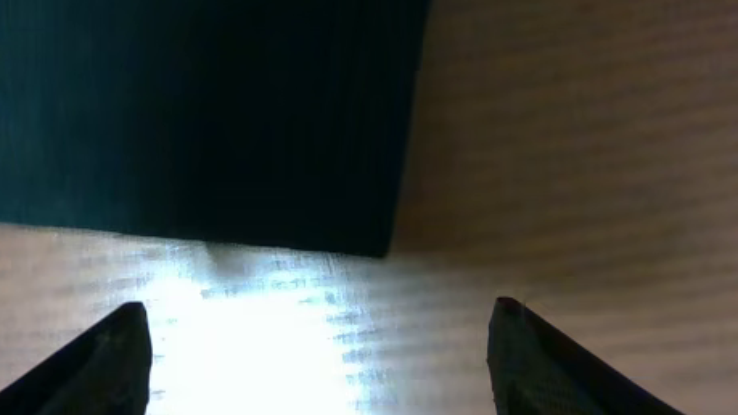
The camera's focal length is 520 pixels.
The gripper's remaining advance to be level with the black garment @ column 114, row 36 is 4.3 cm.
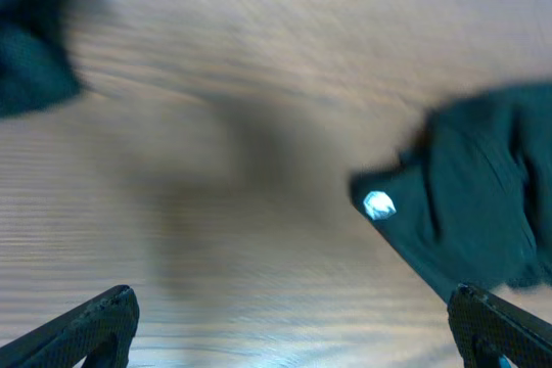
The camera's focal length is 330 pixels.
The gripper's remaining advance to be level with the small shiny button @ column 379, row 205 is 14.7 cm.
